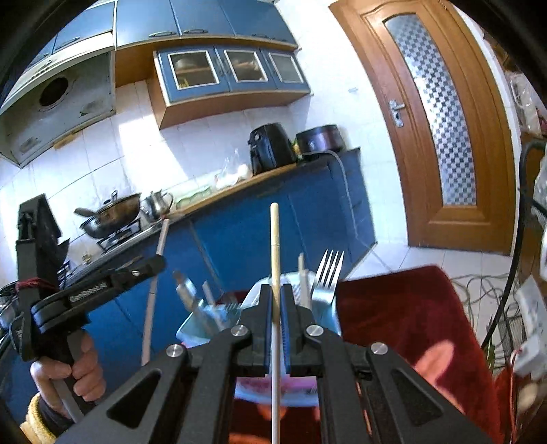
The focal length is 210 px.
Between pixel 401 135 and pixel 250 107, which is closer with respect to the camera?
pixel 401 135

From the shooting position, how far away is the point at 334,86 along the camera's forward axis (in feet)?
3.912

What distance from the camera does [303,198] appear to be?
1.042 m

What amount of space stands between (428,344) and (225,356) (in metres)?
0.305

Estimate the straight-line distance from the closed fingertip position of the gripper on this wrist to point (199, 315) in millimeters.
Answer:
183

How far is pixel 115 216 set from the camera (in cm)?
64.4

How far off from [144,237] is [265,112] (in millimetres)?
1356

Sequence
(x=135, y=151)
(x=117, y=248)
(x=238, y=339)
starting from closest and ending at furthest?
(x=238, y=339), (x=117, y=248), (x=135, y=151)

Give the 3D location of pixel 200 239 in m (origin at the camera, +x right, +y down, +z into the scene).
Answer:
(-0.269, 0.009, 0.739)

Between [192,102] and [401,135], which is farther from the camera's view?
[401,135]

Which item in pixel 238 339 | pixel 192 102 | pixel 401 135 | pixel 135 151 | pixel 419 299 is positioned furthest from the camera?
pixel 401 135

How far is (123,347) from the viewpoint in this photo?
548 mm

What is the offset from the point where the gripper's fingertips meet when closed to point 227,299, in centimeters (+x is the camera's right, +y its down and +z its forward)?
(-13.0, 13.4, 41.9)

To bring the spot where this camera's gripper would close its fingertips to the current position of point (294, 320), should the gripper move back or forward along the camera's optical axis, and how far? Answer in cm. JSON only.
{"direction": "back", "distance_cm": 4.2}

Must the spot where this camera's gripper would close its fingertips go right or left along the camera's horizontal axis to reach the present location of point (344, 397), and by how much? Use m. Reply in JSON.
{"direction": "right", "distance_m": 0.019}

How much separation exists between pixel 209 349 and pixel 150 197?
1.106 meters

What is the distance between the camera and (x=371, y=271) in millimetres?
1310

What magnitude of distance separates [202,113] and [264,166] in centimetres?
53.5

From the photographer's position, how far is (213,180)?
126.0 cm

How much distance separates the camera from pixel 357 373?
0.063 metres

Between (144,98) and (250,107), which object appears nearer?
(144,98)

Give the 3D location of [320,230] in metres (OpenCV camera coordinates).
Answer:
(0.254, -0.037, 1.139)

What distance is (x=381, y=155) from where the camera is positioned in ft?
4.051

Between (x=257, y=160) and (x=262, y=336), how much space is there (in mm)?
1209

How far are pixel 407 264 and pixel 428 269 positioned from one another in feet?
3.376

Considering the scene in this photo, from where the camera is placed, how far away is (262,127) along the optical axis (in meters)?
1.088

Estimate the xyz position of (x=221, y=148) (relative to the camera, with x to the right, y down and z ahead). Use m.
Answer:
(-0.347, -0.585, 1.271)
